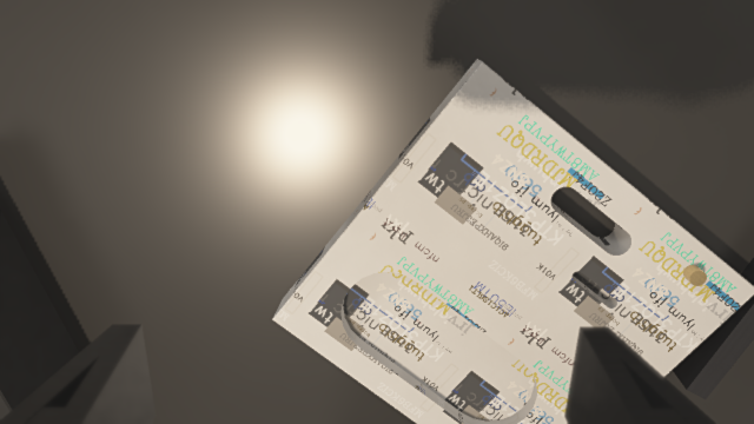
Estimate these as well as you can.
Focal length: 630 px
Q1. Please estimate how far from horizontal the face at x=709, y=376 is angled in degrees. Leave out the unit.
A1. 0

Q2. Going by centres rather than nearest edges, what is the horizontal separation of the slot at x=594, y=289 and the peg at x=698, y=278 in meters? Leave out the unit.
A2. 0.045

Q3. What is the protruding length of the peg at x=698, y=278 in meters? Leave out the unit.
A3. 0.007

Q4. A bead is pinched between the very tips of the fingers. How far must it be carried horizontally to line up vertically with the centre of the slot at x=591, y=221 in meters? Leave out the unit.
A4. 0.096

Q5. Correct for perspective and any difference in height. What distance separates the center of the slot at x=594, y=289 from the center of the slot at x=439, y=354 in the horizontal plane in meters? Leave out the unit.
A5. 0.082

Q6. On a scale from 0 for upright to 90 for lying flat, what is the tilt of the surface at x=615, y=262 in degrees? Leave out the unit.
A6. 89

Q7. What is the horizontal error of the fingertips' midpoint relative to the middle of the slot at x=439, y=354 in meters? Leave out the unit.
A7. 0.109

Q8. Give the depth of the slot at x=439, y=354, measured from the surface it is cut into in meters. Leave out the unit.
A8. 0.009

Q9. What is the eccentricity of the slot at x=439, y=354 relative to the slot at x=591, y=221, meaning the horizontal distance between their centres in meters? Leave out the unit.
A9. 0.099

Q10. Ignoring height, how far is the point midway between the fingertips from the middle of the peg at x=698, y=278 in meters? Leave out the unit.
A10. 0.150

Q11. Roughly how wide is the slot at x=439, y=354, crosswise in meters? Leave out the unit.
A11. 0.047

